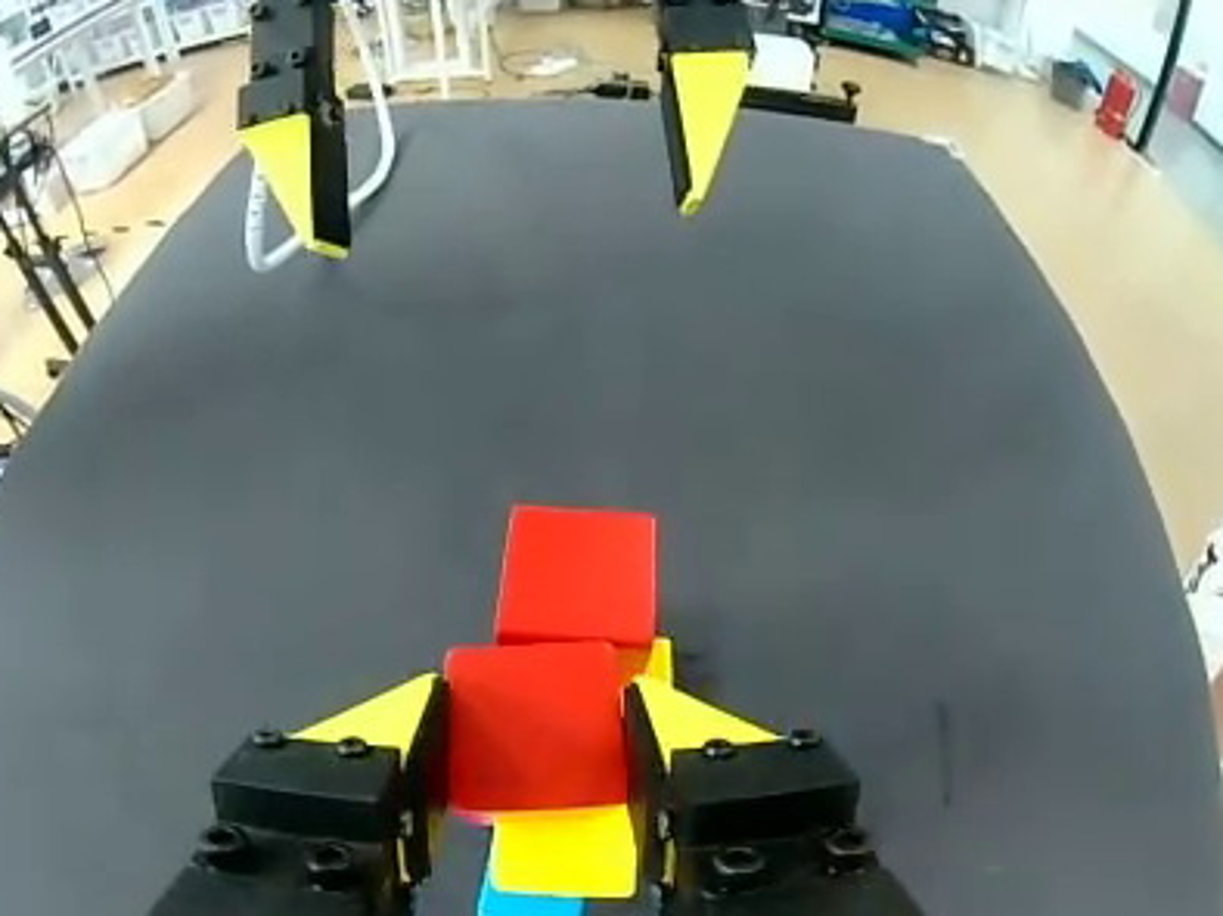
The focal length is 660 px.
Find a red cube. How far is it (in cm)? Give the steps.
Pixel: (578, 579)
Edge pixels: (504, 575), (656, 575)
Size in pixels = 656 - 504 = 152 px
Actual size ≈ 2.9 cm
Depth = focal length * actual size / size in pixels = 660 * 2.9 / 152 = 12.6 cm
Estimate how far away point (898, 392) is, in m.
0.314
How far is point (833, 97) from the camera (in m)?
1.917
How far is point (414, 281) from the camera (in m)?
0.377
